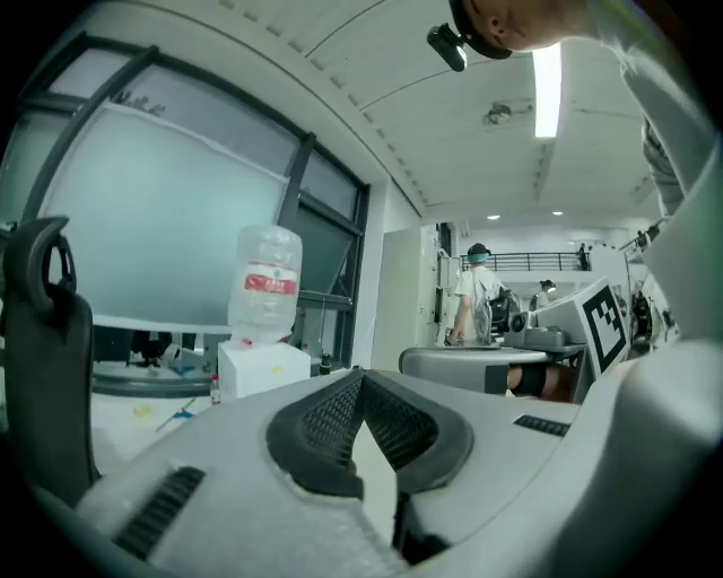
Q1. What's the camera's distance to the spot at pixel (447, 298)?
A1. Roughly 2037 millimeters.

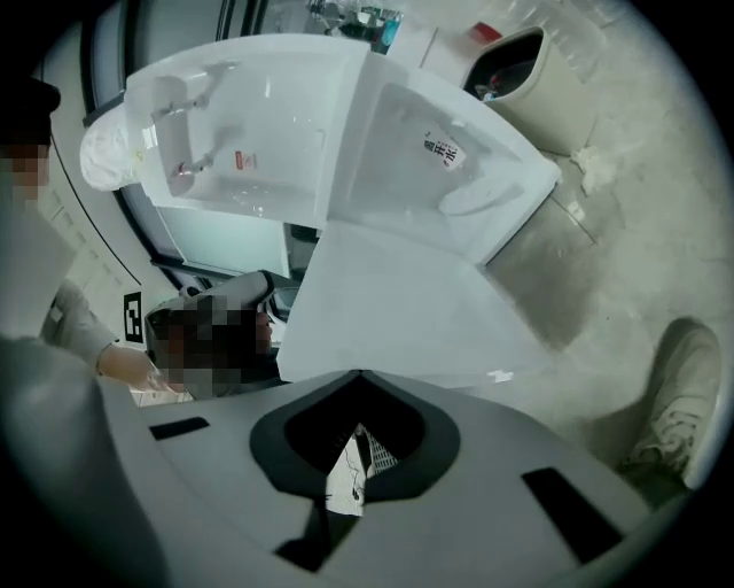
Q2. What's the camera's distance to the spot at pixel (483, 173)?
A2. Roughly 289 millimeters.

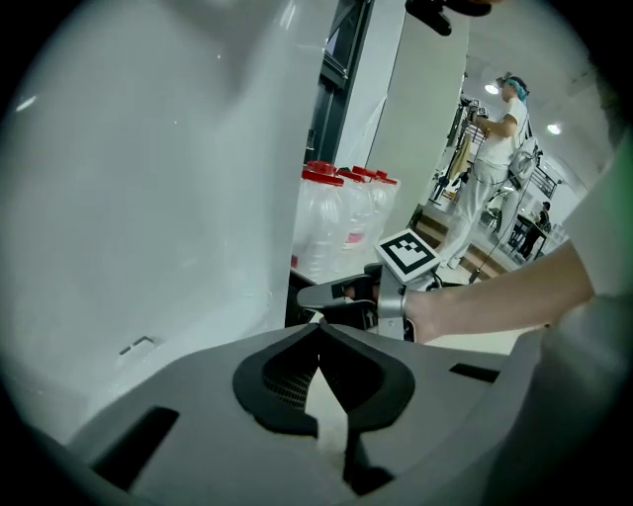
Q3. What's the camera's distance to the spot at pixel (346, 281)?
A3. Roughly 178 millimeters.

